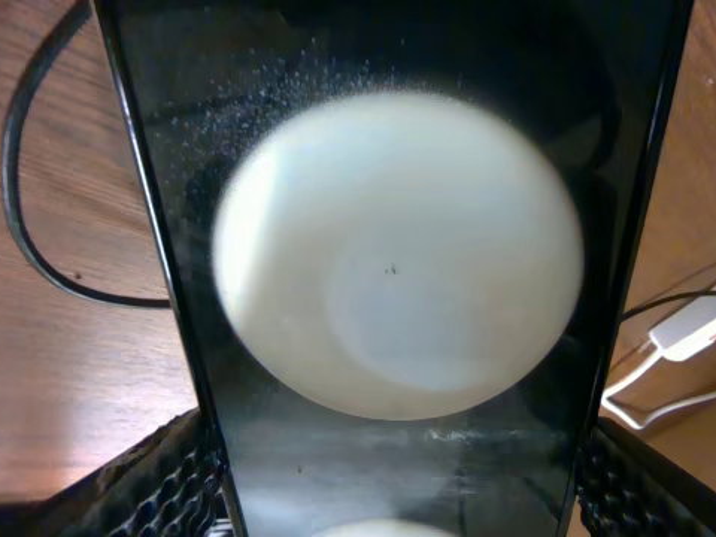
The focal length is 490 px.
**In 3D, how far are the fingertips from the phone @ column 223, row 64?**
72 mm

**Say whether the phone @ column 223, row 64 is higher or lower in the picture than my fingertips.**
higher

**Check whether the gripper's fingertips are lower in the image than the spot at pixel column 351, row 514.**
no

